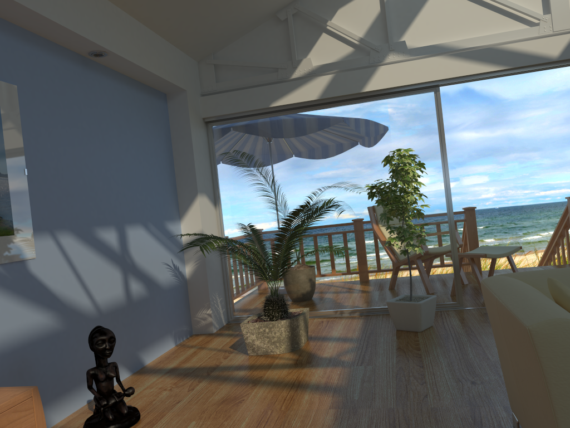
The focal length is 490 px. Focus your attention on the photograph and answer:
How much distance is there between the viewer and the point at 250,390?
9.43 ft

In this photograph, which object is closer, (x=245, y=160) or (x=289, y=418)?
(x=289, y=418)

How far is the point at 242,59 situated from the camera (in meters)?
4.74

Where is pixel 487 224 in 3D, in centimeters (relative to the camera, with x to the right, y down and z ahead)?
(429, 23, 1046)

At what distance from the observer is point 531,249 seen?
10220 mm

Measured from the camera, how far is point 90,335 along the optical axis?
8.57 ft

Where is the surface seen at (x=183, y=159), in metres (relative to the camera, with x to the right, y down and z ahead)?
(-0.92, -0.50, 4.47)

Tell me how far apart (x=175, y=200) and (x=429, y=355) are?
99.2 inches

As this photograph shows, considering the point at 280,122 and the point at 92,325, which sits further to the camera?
the point at 280,122

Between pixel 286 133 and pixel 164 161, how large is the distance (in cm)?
117

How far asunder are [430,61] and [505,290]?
3.00m

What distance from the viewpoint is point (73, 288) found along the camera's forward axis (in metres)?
2.95

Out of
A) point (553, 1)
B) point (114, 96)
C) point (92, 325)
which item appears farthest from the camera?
point (553, 1)

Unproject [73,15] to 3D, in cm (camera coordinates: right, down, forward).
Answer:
(-125, -117, 291)

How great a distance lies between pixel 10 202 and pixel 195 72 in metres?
2.57

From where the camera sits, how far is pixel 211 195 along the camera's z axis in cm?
477

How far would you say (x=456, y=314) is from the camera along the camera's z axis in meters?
4.17

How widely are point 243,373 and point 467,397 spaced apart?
1411 mm

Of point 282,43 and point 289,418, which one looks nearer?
point 289,418

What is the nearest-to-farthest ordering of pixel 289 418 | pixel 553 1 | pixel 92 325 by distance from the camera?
pixel 289 418 < pixel 92 325 < pixel 553 1

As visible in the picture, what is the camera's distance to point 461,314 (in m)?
4.15

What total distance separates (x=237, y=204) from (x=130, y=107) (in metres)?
1.42

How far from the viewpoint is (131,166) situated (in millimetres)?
3761
